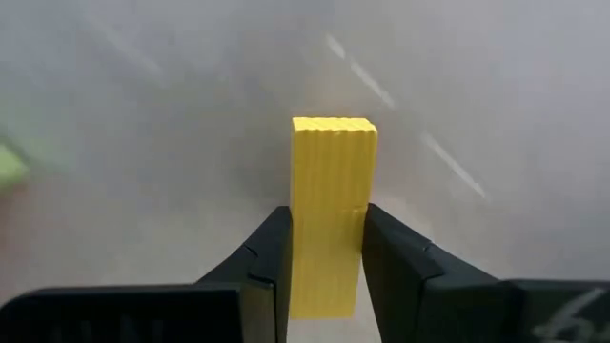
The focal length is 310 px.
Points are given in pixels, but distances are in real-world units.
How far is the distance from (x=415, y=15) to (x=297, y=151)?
0.199 ft

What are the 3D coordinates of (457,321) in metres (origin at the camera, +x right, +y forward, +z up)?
(0.024, 0.048, -0.024)

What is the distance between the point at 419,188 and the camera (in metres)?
0.119

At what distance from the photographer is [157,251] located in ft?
0.392

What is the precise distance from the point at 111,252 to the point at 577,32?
0.614 ft

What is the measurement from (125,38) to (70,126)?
3.6cm

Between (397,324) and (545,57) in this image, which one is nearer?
(397,324)

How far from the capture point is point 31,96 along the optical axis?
10.0 centimetres

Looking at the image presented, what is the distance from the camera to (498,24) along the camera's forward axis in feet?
0.340

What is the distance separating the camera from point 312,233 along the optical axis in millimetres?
99

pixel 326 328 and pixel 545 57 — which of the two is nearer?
pixel 545 57

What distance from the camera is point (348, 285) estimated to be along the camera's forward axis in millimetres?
106

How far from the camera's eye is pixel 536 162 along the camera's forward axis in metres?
0.119

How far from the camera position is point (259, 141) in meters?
0.110

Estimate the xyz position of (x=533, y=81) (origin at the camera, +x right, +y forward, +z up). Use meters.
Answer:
(0.083, 0.110, 0.031)

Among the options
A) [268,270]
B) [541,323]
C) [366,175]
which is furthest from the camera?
[366,175]

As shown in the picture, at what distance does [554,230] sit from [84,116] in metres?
0.186

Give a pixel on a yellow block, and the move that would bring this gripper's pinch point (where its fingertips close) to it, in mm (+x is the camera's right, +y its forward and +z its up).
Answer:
(332, 171), offset (-2, -17, 18)
